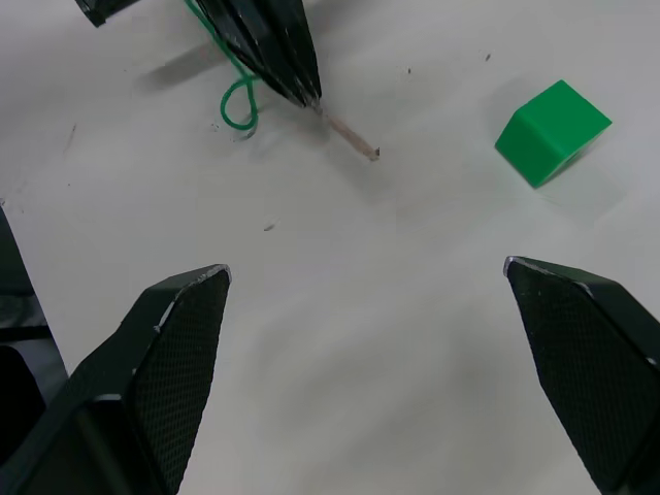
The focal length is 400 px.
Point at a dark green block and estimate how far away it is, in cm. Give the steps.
Position in the image: (558, 124)
Opposite edges: (525, 105), (574, 156)
Apparent size = √((574 − 525)² + (156 − 105)²) = 71 px
True size ≈ 2.9 cm
Distance = focal length × true size / apparent size = 400 × 2.9 / 71 = 16.3 cm
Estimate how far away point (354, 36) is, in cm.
21.4
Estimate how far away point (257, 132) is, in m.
0.198
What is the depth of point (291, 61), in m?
0.159
